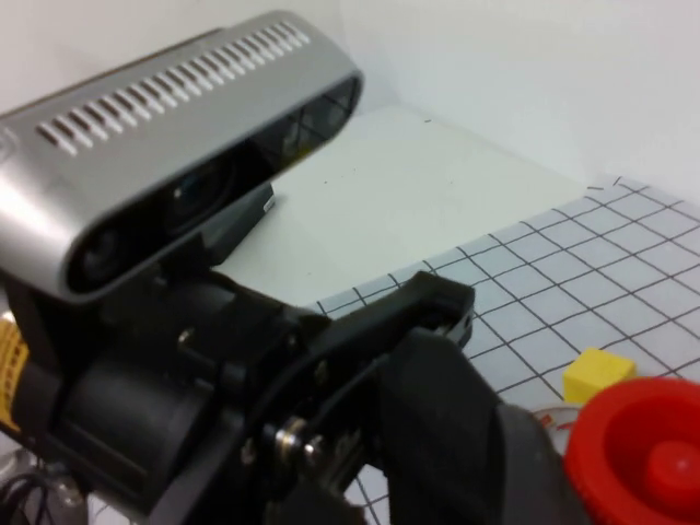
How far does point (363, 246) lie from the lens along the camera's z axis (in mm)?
723

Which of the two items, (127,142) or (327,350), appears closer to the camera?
(127,142)

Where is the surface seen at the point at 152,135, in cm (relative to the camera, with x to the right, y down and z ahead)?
(-3.6, -2.5, 12.6)

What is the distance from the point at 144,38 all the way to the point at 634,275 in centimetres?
79.6

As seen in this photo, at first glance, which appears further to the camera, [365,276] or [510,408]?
[365,276]

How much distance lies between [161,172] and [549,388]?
0.409 meters

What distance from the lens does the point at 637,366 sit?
0.469 m

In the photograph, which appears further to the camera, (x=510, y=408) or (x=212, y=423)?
(x=212, y=423)

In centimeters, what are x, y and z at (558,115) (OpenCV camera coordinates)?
(23.4, -16.7, 71.8)

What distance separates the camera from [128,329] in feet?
0.538

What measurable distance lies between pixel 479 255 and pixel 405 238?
102mm

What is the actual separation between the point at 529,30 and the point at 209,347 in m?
0.658

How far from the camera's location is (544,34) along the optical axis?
2.258ft

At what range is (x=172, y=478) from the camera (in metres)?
0.144

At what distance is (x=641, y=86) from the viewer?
1.963 feet

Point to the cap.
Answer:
[645, 465]

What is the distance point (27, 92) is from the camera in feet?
3.252

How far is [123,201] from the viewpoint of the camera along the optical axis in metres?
0.118
